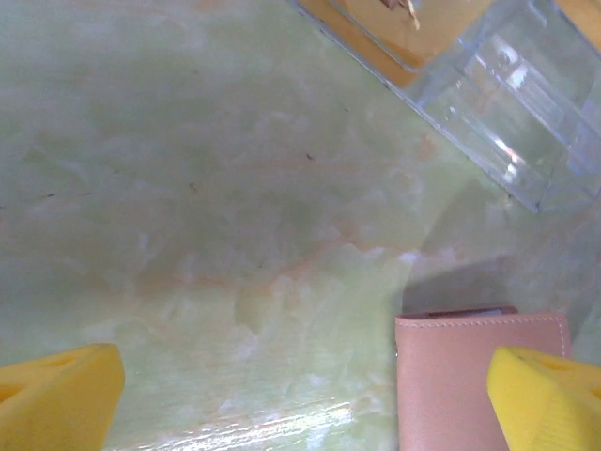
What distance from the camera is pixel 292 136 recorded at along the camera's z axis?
0.17m

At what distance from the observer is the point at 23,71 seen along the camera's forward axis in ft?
0.43

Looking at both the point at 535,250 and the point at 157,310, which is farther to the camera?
the point at 535,250

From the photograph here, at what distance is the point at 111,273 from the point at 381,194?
0.12 meters

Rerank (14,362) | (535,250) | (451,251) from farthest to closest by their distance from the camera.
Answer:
(535,250)
(451,251)
(14,362)

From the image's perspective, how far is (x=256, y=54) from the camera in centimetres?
16.2

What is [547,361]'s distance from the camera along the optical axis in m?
0.08

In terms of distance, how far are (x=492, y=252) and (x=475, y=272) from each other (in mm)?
16

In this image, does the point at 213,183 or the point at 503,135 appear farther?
the point at 503,135

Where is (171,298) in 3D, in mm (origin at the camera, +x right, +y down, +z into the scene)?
(-51, 29, 146)

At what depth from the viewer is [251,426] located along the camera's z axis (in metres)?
0.15

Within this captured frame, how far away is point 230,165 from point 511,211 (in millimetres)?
159

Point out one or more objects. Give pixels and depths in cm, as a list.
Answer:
- card holder (470,376): 16.5 cm

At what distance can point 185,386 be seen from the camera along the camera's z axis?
5.77 inches

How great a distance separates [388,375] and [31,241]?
16.1 cm

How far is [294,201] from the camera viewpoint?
16.5 centimetres

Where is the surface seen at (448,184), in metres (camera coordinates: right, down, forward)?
(0.078, -0.021, 0.194)

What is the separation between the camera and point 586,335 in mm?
224
